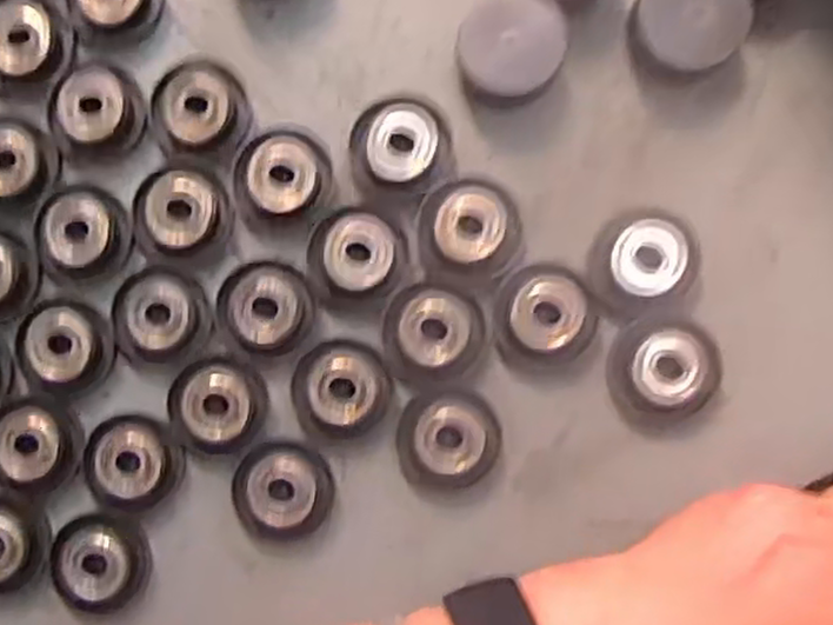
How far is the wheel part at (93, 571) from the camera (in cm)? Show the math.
Edges: (99, 513), (99, 616)
Real size ~ 3.3 cm
Size in pixels = 616 - 513 = 103 px
Focal length ~ 880 px
Depth = focal length * real size / size in pixels = 880 * 3.3 / 103 = 28.2 cm
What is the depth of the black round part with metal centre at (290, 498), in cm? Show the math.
Edges: (232, 491), (335, 491)
Real size ~ 3.3 cm
Size in pixels = 335 - 232 = 103 px
Depth = focal length * real size / size in pixels = 880 * 3.3 / 103 = 28.2 cm
